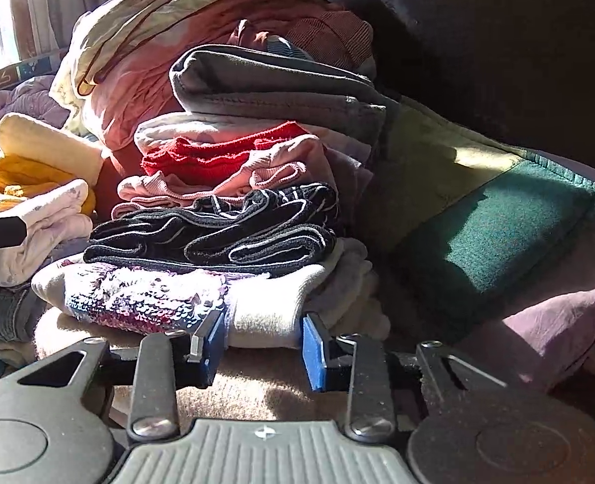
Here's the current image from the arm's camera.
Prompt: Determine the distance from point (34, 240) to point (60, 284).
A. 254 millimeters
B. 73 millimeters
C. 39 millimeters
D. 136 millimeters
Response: D

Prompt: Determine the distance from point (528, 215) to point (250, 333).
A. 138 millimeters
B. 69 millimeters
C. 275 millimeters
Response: C

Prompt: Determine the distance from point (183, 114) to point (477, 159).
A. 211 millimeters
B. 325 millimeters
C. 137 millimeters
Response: B

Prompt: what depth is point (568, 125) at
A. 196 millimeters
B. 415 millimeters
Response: B

